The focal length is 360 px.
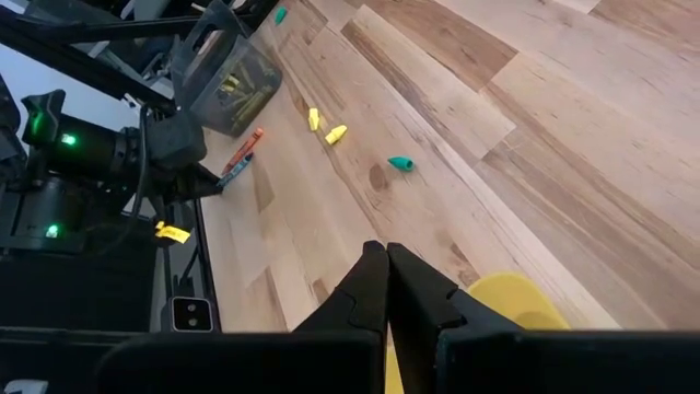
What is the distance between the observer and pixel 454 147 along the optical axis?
0.942ft

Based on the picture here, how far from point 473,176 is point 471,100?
0.226 feet

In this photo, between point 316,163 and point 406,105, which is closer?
point 406,105

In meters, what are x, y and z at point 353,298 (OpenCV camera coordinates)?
(0.000, 0.020, 0.069)

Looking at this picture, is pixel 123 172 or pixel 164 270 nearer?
pixel 123 172

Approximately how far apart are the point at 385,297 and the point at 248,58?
0.45m

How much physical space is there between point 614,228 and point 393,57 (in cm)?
25.8

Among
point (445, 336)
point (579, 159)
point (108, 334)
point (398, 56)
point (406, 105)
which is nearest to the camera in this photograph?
point (445, 336)

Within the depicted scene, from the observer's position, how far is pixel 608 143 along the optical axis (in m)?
0.22

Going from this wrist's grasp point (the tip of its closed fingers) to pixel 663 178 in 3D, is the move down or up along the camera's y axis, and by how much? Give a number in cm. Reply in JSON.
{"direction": "up", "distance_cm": 2.9}

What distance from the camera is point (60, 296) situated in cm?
195.5

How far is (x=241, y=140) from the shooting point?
0.52m

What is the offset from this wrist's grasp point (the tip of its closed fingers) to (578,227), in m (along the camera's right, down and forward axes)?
(0.124, -0.001, 0.104)

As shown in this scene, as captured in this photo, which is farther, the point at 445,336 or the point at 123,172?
the point at 123,172

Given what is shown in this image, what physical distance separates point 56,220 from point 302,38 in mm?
364

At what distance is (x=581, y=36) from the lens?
250 millimetres

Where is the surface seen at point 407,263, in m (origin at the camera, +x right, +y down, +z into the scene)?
(0.013, 0.016, 0.088)

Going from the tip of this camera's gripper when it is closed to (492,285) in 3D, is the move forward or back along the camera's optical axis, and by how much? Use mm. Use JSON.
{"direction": "forward", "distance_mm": 122}

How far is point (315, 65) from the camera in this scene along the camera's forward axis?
18.04 inches

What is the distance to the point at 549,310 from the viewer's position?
0.678ft

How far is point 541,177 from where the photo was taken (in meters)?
0.24

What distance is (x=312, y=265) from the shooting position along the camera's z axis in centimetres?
34.3

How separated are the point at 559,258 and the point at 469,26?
218 mm

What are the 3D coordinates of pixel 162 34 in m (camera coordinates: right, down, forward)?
(-0.315, -0.265, 0.570)

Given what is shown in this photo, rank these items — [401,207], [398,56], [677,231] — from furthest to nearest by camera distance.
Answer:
[398,56] → [401,207] → [677,231]

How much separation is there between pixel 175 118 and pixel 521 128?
35.2 cm

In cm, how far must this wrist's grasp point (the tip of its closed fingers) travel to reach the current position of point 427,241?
17.1
